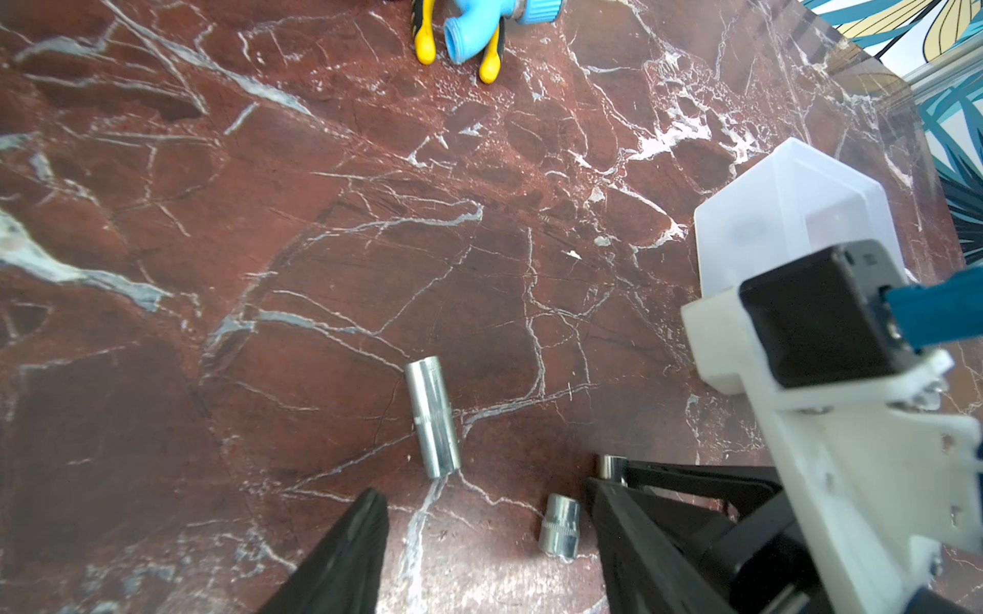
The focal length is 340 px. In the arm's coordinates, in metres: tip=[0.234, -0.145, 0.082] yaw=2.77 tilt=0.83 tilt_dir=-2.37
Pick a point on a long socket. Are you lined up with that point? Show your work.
Long socket: at (432, 417)
Where the gripper would land, going straight down: (434, 467)
Error right in the picture ~ -0.002 m
Error up in the picture ~ 0.019 m
Picture right, in the arm's axes = (cos(yaw), sin(yaw)) = (cos(2.77), sin(2.77)) = (-0.932, 0.363)
Picture up, in the arm's axes = (-sin(yaw), cos(yaw)) = (-0.363, -0.932)
Move = error right * picture right + error up * picture up = -0.002 * (-0.932, 0.363) + 0.019 * (-0.363, -0.932) = (-0.005, -0.018) m
Target = tip + move = (0.234, -0.145) + (-0.005, -0.018) = (0.229, -0.163) m
Distance to move = sqrt((-0.005)**2 + (-0.018)**2) = 0.019 m
Lined up (within 0.02 m)? 0.019 < 0.02, so yes
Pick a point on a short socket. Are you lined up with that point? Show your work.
Short socket: at (559, 526)
Where the gripper would land, going straight down: (434, 467)
Error right in the picture ~ 0.061 m
Error up in the picture ~ -0.028 m
Picture right, in the arm's axes = (cos(yaw), sin(yaw)) = (cos(2.77), sin(2.77)) = (-0.932, 0.363)
Picture up, in the arm's axes = (-sin(yaw), cos(yaw)) = (-0.363, -0.932)
Move = error right * picture right + error up * picture up = 0.061 * (-0.932, 0.363) + (-0.028) * (-0.363, -0.932) = (-0.047, 0.048) m
Target = tip + move = (0.234, -0.145) + (-0.047, 0.048) = (0.187, -0.097) m
Distance to move = sqrt((-0.047)**2 + 0.048**2) = 0.067 m
Lined up (within 0.02 m)? 0.067 >= 0.02, so no
